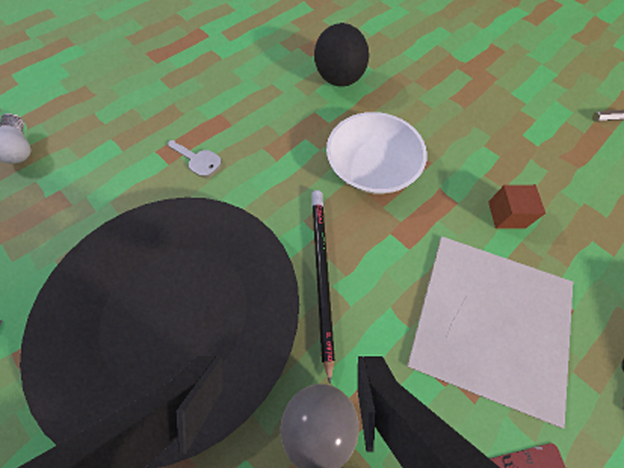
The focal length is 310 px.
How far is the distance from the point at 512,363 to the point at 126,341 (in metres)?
0.253

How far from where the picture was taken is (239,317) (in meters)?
0.216

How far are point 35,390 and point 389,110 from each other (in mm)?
328

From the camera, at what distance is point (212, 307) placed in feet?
0.720

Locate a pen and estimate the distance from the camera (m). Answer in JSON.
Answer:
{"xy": [322, 286], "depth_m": 0.218}

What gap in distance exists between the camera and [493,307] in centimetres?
21.0

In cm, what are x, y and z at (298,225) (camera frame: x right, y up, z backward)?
(-1.0, 0.6, -24.8)

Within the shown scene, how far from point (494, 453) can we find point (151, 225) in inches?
10.69

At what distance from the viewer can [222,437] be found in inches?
6.97

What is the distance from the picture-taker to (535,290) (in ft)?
0.701

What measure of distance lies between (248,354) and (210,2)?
0.391 meters

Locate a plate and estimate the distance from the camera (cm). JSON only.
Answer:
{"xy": [160, 317], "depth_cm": 21.8}

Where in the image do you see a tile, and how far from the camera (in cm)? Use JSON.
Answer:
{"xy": [496, 331], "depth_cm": 20.3}

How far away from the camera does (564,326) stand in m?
0.202

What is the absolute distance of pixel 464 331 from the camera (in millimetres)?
204

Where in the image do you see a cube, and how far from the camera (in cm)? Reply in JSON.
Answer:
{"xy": [515, 206], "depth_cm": 21.9}

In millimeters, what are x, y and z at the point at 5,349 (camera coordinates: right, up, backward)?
(-196, -75, -219)

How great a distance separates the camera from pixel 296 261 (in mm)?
235

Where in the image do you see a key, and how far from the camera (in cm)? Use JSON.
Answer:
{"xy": [200, 160], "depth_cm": 27.3}

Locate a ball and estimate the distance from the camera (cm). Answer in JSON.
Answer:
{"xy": [319, 429], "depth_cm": 15.2}
